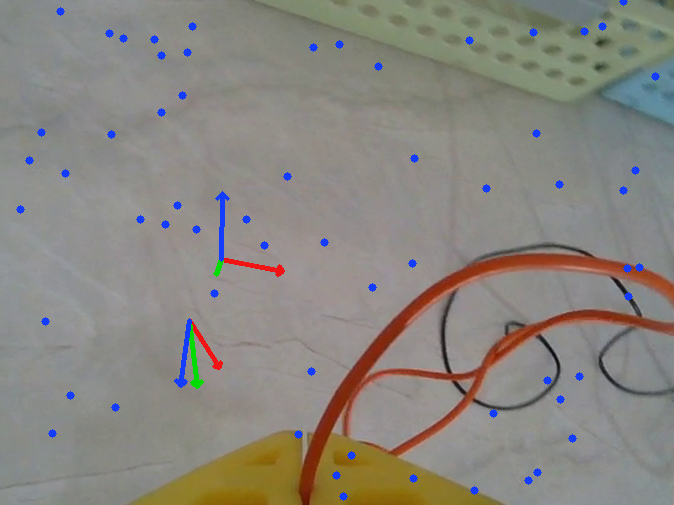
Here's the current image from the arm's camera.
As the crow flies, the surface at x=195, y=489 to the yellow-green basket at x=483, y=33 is 9.4 inches.
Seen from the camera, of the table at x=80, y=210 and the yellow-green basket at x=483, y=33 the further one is the yellow-green basket.
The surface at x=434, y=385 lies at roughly 9.7 inches from the camera.
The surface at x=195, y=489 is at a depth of 2.7 inches.
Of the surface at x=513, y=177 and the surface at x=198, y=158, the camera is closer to the surface at x=198, y=158.
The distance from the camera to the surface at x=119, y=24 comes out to 8.9 inches.
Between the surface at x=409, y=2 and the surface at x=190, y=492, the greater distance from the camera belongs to the surface at x=409, y=2.
